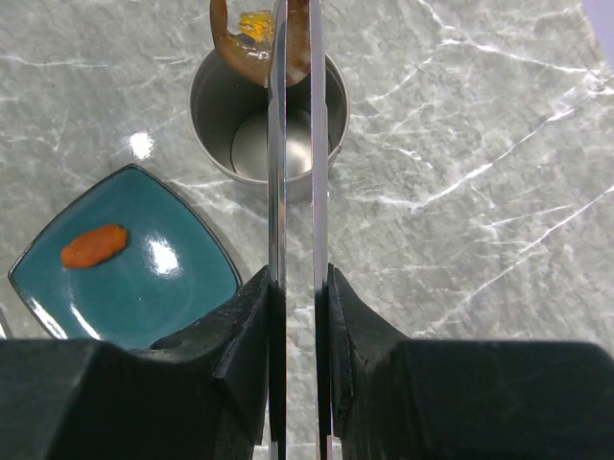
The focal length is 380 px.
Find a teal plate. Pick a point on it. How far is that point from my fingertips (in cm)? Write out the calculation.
Where the fingertips would meet: at (300, 274), depth ~ 14.9 cm
Teal plate: at (174, 273), depth ~ 38.1 cm
Forward = object depth - fingertip depth = 38.1 - 14.9 = 23.2 cm
Right of the fingertips ~ -13.6 cm
Down from the fingertips ~ 2.8 cm
Straight-line distance = sqrt(forward**2 + right**2 + down**2) = sqrt(23.2**2 + (-13.6)**2 + 2.8**2) = 27.0 cm
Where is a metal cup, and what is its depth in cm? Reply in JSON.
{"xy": [228, 105], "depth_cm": 32.7}
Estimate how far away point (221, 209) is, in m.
0.397
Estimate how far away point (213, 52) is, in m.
0.245
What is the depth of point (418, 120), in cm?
40.5
